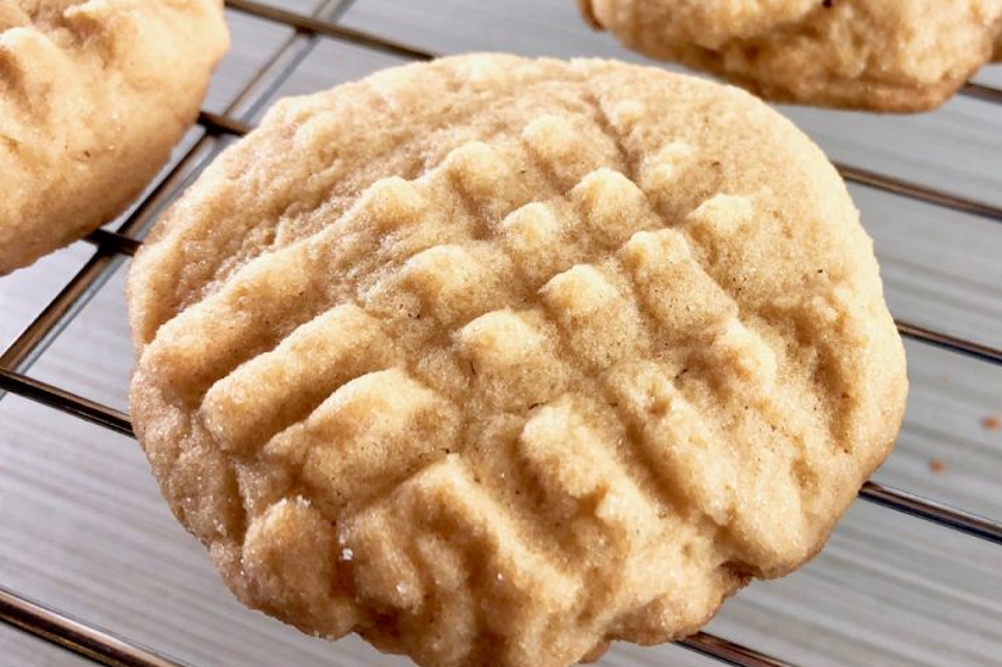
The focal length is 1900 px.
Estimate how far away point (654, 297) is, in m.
0.15
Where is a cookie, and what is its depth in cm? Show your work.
Position in the image: (514, 358)
Endpoints: (135, 382), (892, 336)
Size in the image = √((892 − 135)² + (382 − 336)²) = 758 px
Physical size ≈ 6.0 cm
Depth = focal length × physical size / size in the image = 1900 × 6.0 / 758 = 15.0 cm
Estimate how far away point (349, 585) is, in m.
0.14
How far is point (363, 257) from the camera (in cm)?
15.5
